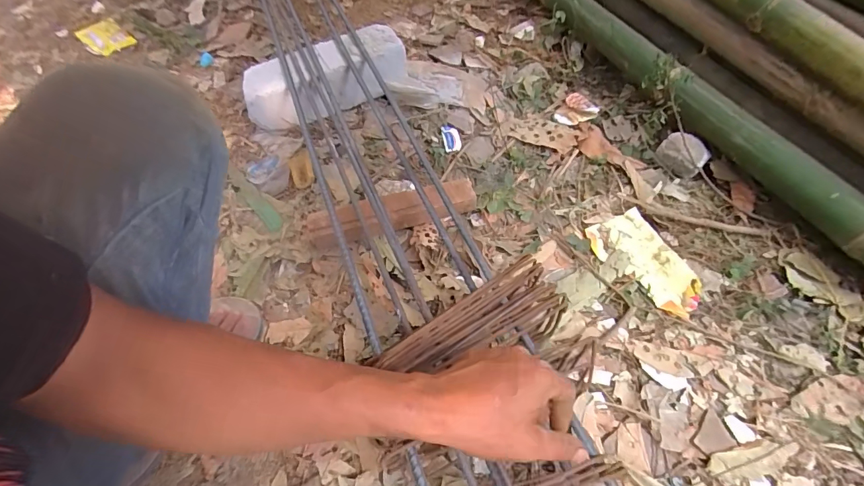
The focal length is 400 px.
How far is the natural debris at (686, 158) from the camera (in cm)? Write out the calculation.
Edges: (664, 139), (701, 169)
Physical size ≈ 8.4 cm
Apparent size = √((701 − 664)² + (169 − 139)²) = 48 px
Distance = focal length × physical size / apparent size = 400 × 8.4 / 48 = 70.0 cm
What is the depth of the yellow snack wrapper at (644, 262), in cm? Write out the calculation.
Edges: (596, 223), (686, 319)
Physical size ≈ 20.8 cm
Apparent size = √((686 − 596)² + (319 − 223)²) = 132 px
Distance = focal length × physical size / apparent size = 400 × 20.8 / 132 = 63.0 cm
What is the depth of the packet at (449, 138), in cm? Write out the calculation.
Edges: (447, 124), (454, 152)
Physical size ≈ 5.8 cm
Apparent size = √((454 − 447)² + (152 − 124)²) = 29 px
Distance = focal length × physical size / apparent size = 400 × 5.8 / 29 = 80.0 cm
